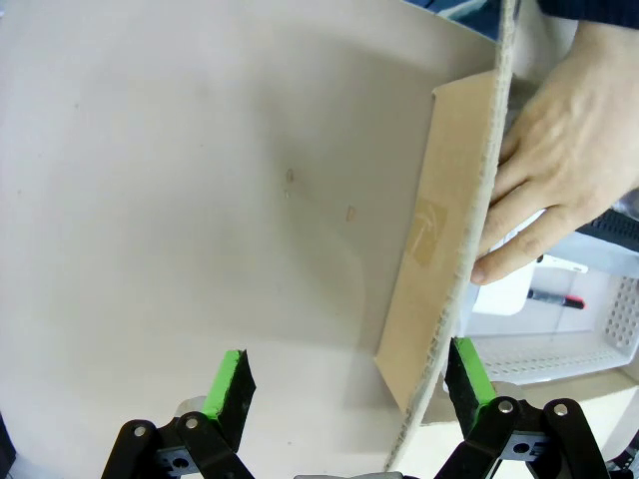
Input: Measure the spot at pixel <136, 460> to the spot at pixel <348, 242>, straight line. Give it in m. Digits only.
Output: 0.242
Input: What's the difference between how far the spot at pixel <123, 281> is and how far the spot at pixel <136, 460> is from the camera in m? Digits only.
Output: 0.203
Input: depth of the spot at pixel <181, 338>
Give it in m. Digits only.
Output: 0.298
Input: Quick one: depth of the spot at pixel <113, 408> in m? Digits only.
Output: 0.306
